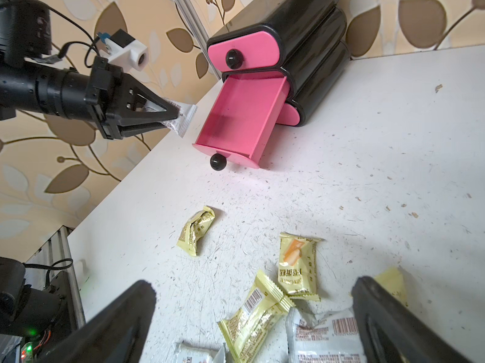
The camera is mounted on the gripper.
Judging by the wrist camera, the tool tip reaches alignment with the white packet at 323,336 by moving down.
To line up with the white packet at 323,336, the gripper must shift right.
Compared with the fingertips, the yellow packet at 296,279 sits off to the side by 5cm right.
